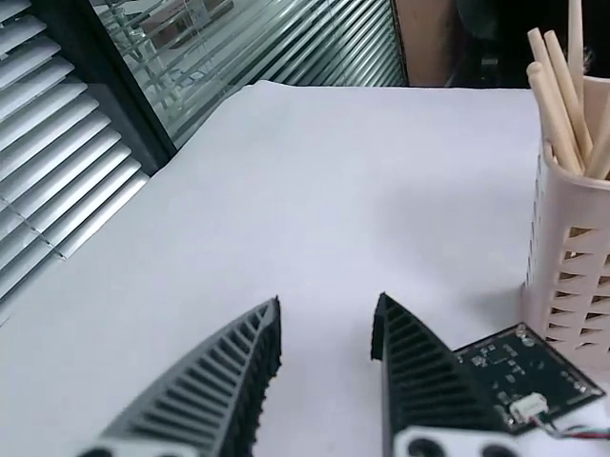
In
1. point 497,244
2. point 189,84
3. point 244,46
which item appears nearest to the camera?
point 497,244

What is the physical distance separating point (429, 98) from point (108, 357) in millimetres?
417

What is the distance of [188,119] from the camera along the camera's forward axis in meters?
0.615

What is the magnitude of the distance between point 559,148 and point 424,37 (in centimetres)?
95.5

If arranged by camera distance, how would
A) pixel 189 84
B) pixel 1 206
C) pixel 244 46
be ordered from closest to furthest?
pixel 1 206 → pixel 189 84 → pixel 244 46

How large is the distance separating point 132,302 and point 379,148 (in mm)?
288

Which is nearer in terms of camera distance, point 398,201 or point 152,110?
point 398,201

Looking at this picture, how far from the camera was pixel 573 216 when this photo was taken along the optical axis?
6.67 inches

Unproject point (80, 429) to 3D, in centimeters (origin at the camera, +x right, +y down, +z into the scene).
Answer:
(-16.8, 15.0, 32.2)

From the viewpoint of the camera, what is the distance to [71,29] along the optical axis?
1.440 feet

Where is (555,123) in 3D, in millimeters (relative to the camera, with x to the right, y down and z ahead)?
(100, -42, 173)

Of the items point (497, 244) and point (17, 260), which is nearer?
point (497, 244)

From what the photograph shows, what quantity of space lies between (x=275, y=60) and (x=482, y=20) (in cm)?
33.7

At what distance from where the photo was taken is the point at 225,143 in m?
0.544

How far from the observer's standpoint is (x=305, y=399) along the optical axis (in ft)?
0.951

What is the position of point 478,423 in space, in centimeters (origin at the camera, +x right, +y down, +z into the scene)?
(3.3, 3.7, 8.2)

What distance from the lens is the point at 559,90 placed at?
18.6 centimetres

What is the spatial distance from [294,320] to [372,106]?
293 millimetres

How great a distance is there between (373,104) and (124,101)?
289 mm

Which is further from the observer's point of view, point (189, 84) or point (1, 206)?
point (189, 84)

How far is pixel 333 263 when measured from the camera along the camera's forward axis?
364mm

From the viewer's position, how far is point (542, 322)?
0.230 meters

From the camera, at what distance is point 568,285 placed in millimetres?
199
